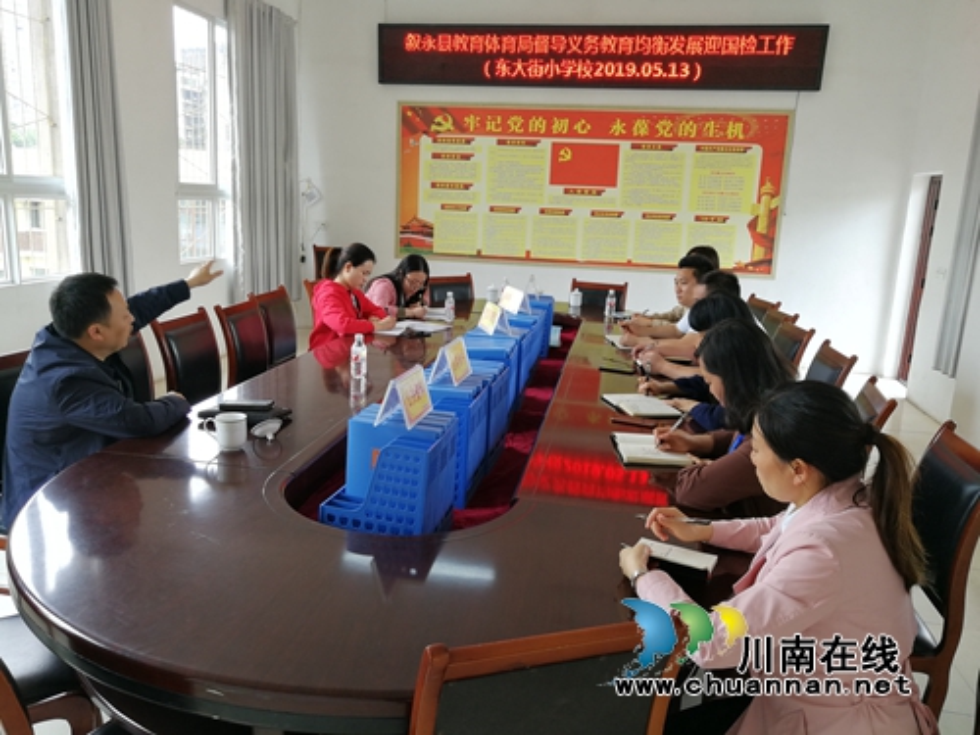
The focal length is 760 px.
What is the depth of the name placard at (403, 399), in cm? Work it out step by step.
Endpoints: (411, 367), (411, 429)
Real size ≈ 15.3 cm
Apparent size = 429 - 367 = 62 px
Depth = focal length * real size / apparent size = 760 * 15.3 / 62 = 187.5 cm
